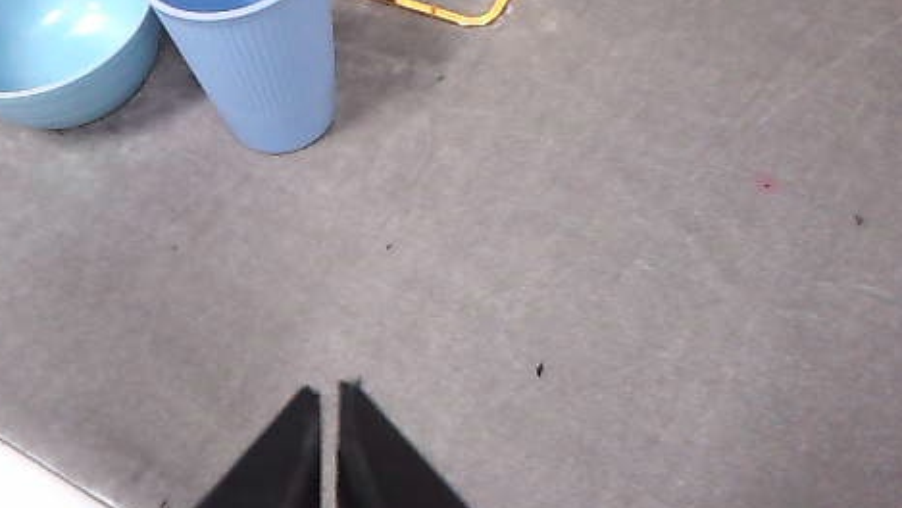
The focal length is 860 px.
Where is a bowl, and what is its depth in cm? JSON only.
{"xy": [41, 27], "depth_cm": 48.8}
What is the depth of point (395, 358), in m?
0.36
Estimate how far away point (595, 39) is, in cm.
43.9
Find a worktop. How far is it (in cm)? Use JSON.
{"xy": [656, 247], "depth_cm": 37.1}
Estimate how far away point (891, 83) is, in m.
0.39
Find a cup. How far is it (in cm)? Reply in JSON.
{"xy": [241, 16], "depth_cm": 33.6}
